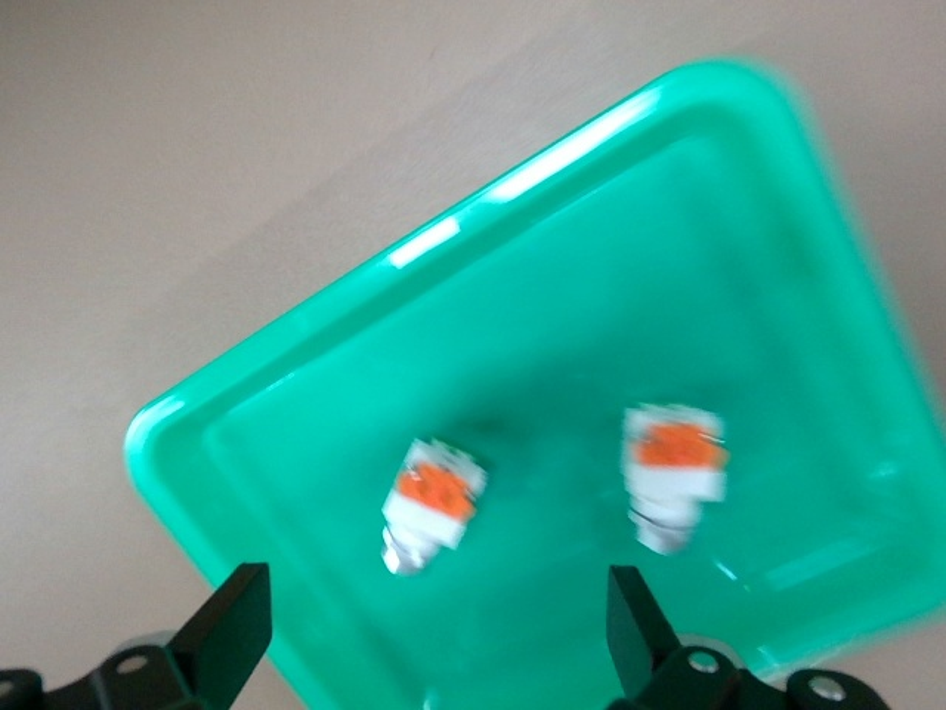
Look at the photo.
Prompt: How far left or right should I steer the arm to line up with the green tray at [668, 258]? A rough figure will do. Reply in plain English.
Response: The TCP must translate sideways to align with the green tray, by 9 cm to the right.

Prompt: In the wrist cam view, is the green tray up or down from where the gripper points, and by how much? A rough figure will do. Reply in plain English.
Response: Measured in the wrist cam image, the green tray's vertical distance from the end effector's aim line is 10 cm up.

